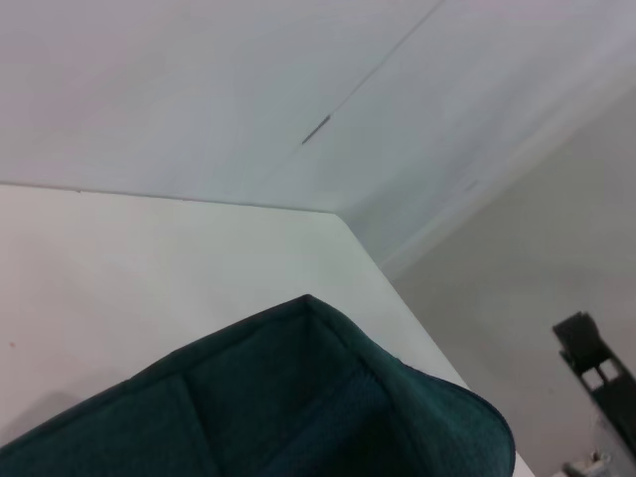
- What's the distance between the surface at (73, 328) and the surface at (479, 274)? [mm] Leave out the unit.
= 1203
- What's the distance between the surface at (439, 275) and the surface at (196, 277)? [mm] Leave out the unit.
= 1053
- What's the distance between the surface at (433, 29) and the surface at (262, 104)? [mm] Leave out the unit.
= 189
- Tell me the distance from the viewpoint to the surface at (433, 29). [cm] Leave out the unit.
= 59.1
